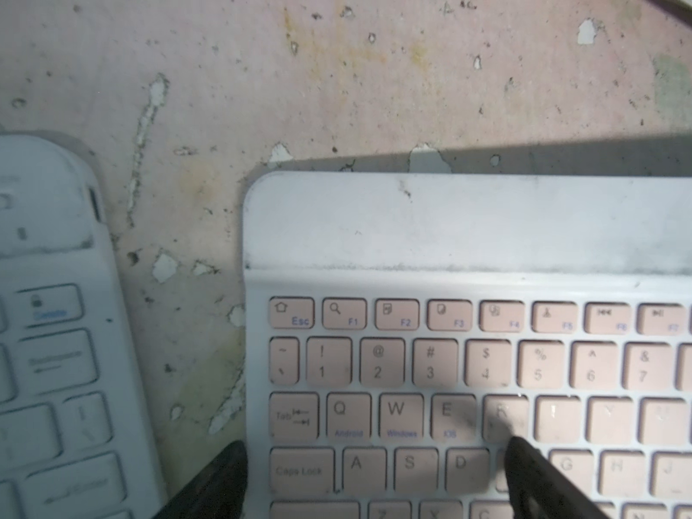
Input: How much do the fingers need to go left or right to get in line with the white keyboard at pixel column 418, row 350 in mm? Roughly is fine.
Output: 12 mm right, roughly.
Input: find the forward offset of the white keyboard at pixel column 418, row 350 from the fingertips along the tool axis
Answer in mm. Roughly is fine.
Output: The white keyboard at pixel column 418, row 350 is 6 mm ahead.
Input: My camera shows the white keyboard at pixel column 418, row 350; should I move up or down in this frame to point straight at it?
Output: Shift up, then it points at the white keyboard at pixel column 418, row 350.
